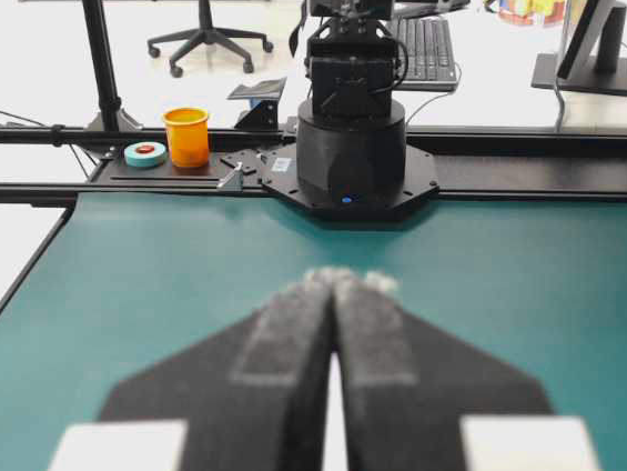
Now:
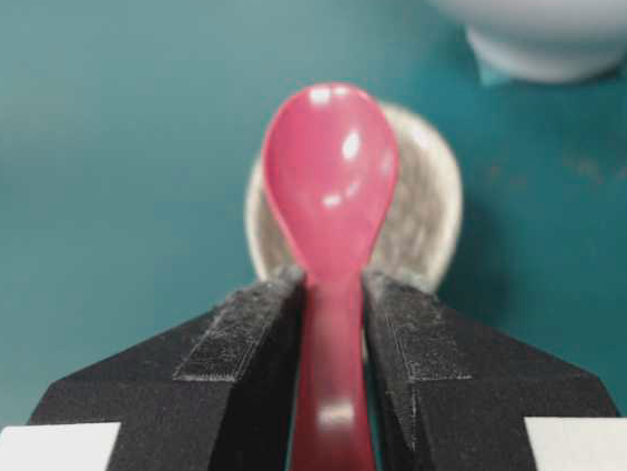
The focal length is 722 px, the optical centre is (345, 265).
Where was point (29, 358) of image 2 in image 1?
out of view
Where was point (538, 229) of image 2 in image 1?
out of view
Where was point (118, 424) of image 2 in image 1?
on the gripper
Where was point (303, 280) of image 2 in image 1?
moved
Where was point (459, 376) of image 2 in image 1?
on the gripper
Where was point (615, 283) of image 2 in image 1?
out of view
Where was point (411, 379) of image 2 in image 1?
on the gripper
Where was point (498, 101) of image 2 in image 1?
out of view
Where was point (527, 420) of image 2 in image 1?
on the gripper
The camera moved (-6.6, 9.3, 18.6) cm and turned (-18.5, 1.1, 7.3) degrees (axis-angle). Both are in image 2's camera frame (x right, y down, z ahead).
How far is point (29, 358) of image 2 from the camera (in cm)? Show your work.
Match in image 1: out of view, so can't triangulate
Depth: about 21.7 cm
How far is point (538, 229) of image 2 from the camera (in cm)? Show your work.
Match in image 1: out of view, so can't triangulate
Depth: about 23.4 cm
